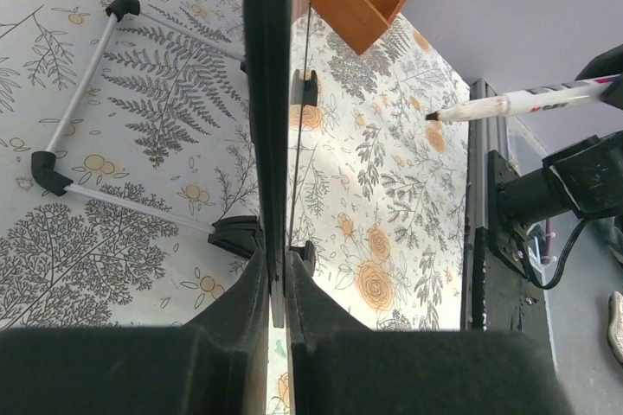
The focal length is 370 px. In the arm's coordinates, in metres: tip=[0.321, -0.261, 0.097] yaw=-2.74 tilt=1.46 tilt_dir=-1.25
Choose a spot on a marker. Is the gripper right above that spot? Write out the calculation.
Marker: pixel (577, 92)
Where the gripper would land: (199, 312)
Offset right in the image ≈ 0.087 m
Offset up in the image ≈ 0.060 m
Image right, in the arm's axes = (cos(yaw), sin(yaw)) = (cos(-2.74), sin(-2.74)) = (-0.920, -0.391)
Image up, in the arm's axes = (-sin(yaw), cos(yaw)) = (0.391, -0.920)
Move = offset right × image right + offset up × image up = 0.087 × (-0.920, -0.391) + 0.060 × (0.391, -0.920) = (-0.057, -0.089) m
Goal = tip + move = (0.321, -0.261) + (-0.057, -0.089) = (0.264, -0.350) m
Distance to move = √((-0.057)² + (-0.089)²) = 0.106 m
Lined up (within 0.02 m)? 0.106 ≥ 0.02, so no
